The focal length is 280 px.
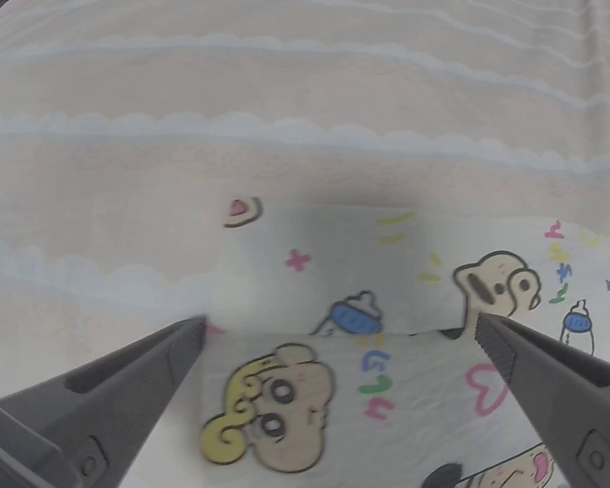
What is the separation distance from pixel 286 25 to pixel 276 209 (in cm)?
14.3

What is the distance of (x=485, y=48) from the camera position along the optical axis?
0.175 m

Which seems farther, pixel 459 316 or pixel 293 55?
pixel 293 55

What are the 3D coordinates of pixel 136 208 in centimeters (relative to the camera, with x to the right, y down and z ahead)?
(-7.2, -1.2, 11.3)

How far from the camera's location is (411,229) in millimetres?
117

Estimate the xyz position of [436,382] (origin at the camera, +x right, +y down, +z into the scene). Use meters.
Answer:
(0.047, 0.054, 0.098)

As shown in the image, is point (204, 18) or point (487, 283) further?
point (204, 18)

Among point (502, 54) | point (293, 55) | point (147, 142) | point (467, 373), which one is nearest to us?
point (467, 373)

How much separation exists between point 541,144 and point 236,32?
0.221 m

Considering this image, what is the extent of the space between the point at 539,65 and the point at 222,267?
30.9 centimetres

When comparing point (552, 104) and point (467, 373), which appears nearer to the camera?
point (467, 373)

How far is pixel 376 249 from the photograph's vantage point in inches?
4.50

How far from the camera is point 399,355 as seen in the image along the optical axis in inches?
4.00

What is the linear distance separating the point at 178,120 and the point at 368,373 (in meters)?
0.140

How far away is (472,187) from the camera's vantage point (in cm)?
12.7

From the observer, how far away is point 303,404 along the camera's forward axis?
0.308ft

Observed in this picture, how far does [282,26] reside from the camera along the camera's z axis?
160 mm

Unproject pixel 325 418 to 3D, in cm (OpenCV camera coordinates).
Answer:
(0.6, 6.1, 9.4)

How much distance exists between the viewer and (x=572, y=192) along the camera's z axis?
5.20 inches

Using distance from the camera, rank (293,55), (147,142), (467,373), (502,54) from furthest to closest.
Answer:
1. (502,54)
2. (293,55)
3. (147,142)
4. (467,373)

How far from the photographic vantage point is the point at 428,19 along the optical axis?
18.1cm

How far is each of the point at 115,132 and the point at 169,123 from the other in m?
0.029

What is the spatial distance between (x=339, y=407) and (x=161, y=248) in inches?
3.44
